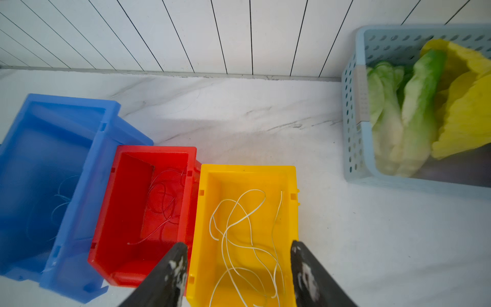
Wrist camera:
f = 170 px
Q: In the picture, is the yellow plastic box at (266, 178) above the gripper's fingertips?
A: yes
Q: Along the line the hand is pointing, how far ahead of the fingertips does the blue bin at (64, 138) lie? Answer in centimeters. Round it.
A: around 21 cm
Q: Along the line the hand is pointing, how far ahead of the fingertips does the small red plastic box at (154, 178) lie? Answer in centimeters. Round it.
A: around 19 cm
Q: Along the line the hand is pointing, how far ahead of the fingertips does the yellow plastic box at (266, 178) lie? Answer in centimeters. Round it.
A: around 13 cm
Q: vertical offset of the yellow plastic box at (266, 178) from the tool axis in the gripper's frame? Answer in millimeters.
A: 45 mm down
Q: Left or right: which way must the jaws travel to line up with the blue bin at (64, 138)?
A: left
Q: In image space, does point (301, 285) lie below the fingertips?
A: yes
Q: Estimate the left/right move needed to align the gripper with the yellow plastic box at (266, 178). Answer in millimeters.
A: 37 mm to the right
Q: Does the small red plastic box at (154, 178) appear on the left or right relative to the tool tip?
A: left
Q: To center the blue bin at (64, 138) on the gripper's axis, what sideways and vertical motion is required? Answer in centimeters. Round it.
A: 30 cm to the left, 2 cm down
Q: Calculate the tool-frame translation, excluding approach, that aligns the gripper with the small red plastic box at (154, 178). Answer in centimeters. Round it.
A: 15 cm to the left, 9 cm down
